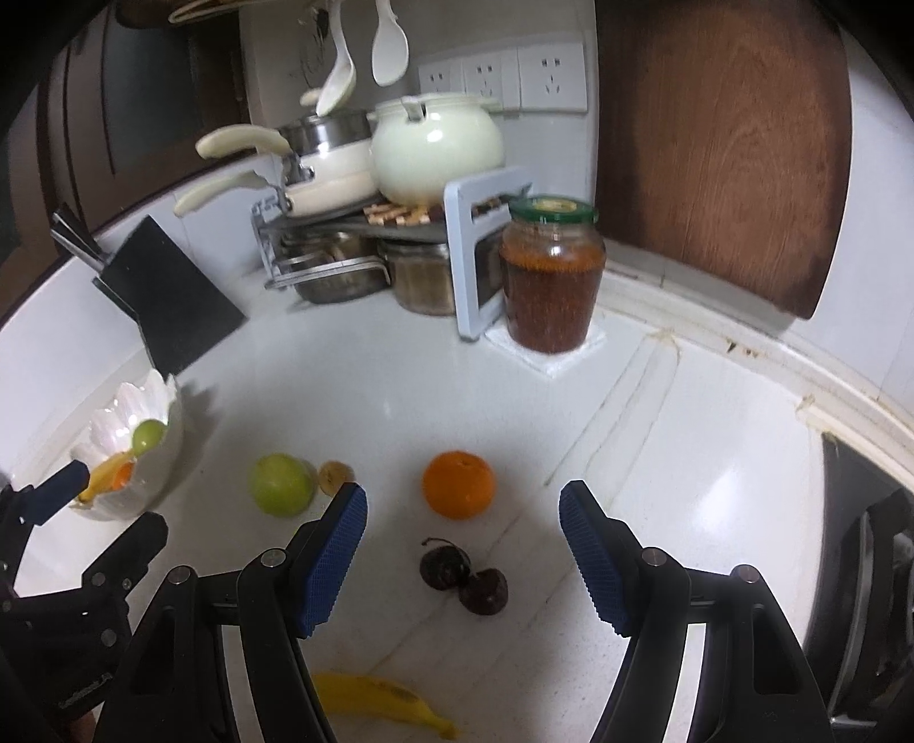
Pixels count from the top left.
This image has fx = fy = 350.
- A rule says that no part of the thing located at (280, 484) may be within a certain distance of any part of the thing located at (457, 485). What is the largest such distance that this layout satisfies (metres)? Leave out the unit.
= 0.085
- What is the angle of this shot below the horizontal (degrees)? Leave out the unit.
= 40
